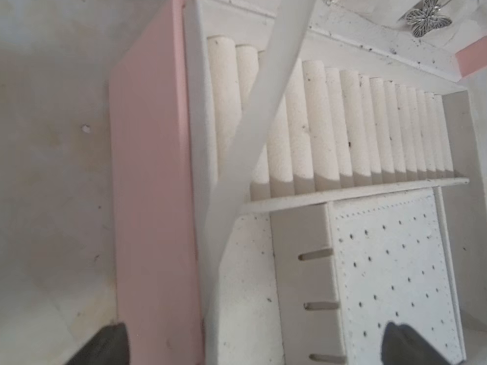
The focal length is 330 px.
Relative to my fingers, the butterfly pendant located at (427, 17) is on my right.
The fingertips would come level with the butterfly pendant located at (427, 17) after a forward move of 13.0 centimeters.
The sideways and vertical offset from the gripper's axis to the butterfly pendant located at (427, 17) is 10.2 centimeters to the right and 6.4 centimeters up.
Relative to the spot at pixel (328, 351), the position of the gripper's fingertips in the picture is higher.
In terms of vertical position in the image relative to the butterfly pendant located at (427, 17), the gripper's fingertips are further down.
